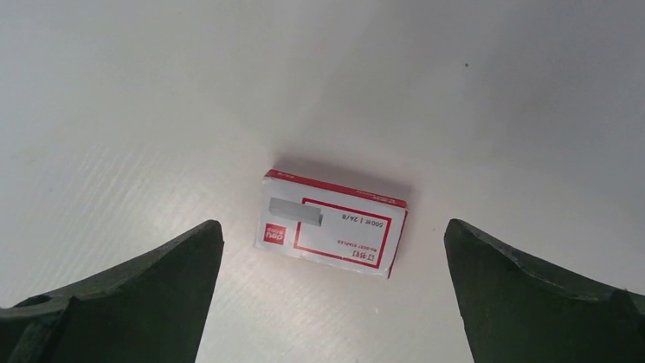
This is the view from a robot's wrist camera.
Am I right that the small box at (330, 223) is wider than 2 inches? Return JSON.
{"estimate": false}
